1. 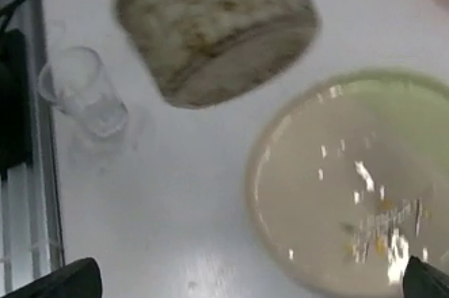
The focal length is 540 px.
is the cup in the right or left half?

left

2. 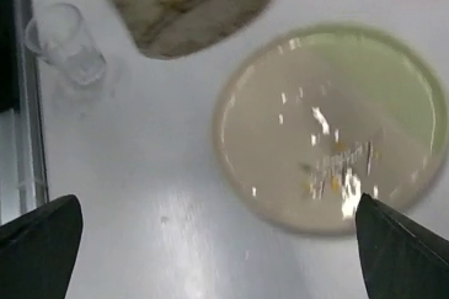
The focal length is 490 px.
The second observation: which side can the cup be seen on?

left

